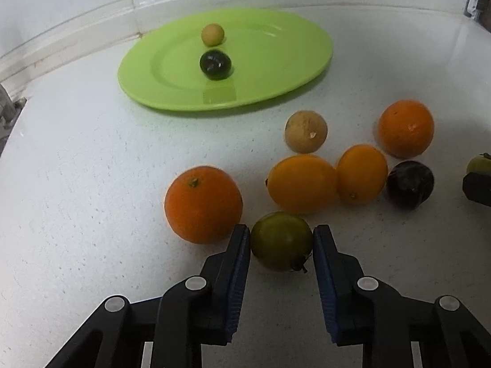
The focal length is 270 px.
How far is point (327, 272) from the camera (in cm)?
8.4
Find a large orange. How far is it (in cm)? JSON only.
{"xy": [203, 205], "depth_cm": 12.3}
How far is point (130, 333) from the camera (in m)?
0.057
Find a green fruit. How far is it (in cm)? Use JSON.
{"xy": [281, 240], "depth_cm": 10.9}
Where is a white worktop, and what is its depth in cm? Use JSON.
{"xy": [62, 217], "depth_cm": 14.5}
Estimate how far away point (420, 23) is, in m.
0.393
